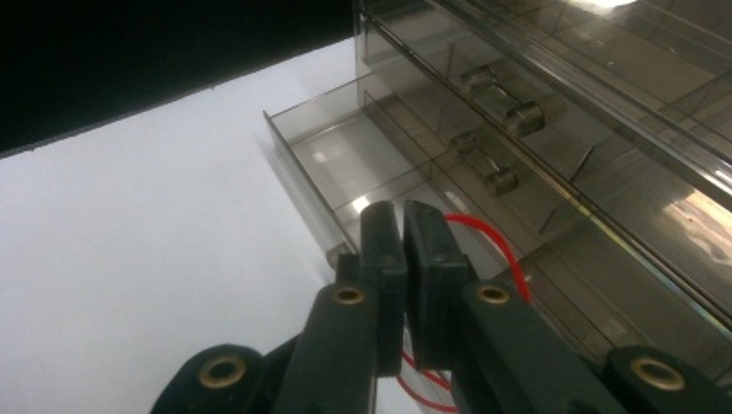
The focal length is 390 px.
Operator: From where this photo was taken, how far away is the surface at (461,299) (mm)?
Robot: ~70 millimetres
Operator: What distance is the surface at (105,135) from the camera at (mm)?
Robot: ~264 millimetres
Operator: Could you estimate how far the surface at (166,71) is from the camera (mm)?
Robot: ~283 millimetres
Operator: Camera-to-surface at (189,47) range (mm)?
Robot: ~280 millimetres
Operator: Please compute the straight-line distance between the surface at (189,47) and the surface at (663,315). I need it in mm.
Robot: ~314 millimetres
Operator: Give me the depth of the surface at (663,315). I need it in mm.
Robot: ~128 millimetres
